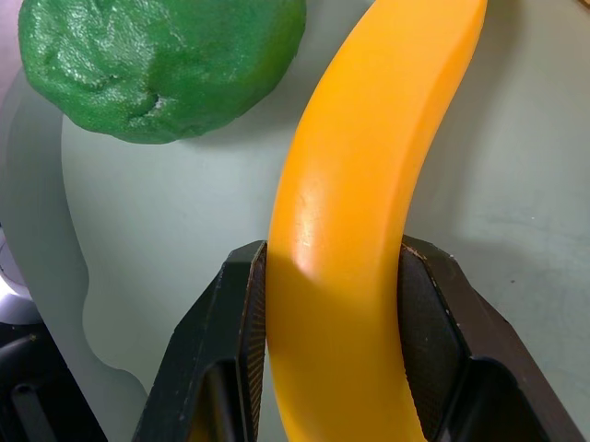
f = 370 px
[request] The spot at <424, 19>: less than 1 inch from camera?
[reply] no
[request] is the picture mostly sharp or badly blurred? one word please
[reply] sharp
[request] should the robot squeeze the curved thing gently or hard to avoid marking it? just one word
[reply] gently
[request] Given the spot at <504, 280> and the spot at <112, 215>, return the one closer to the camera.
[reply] the spot at <504, 280>
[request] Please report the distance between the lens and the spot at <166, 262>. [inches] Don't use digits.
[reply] five inches
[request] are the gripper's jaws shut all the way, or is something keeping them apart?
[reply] they're partly open, with the yellow-orange curved object between them.
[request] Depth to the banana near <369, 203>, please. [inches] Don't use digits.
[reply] three inches
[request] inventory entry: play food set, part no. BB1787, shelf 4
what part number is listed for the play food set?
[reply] it's BB1787
